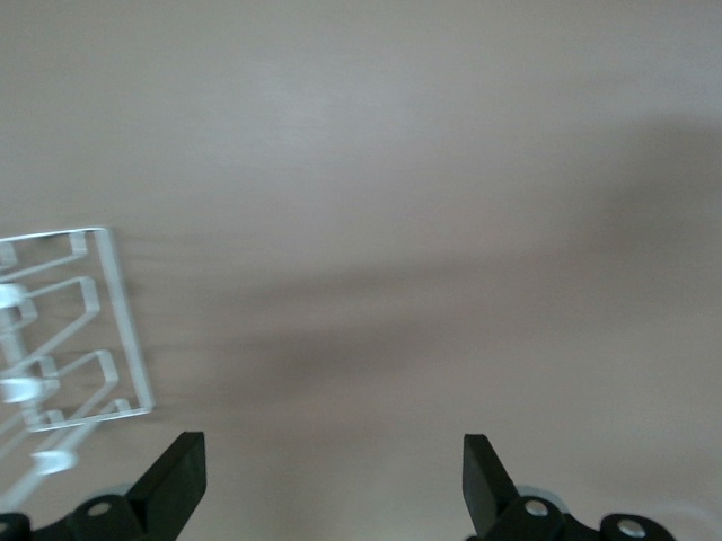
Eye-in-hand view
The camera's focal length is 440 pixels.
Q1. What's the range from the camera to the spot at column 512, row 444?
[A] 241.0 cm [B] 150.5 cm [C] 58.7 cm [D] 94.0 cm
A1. [C] 58.7 cm

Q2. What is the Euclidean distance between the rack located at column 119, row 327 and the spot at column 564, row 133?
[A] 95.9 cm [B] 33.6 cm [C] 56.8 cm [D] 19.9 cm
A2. [C] 56.8 cm

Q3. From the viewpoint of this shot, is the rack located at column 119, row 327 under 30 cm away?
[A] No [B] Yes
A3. [A] No

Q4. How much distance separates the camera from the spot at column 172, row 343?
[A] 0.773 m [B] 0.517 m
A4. [B] 0.517 m

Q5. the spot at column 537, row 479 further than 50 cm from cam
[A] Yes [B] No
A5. [A] Yes

